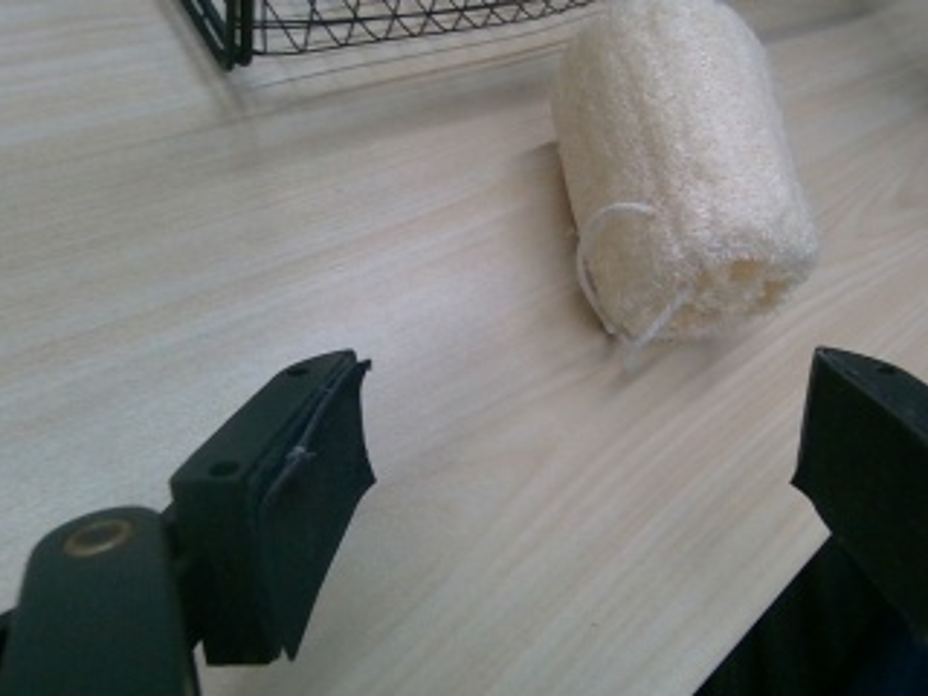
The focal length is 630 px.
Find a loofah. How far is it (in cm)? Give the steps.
Location: (682, 160)
Endpoints: (566, 184), (786, 148)
Span in pixels = √((786 - 566)² + (184 - 148)²) = 223 px
Actual span ≈ 5.8 cm
Distance = focal length · actual span / span in pixels = 630 · 5.8 / 223 = 16.4 cm
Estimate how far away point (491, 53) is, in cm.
22.2
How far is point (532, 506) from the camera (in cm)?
16.1
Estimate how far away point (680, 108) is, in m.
0.155
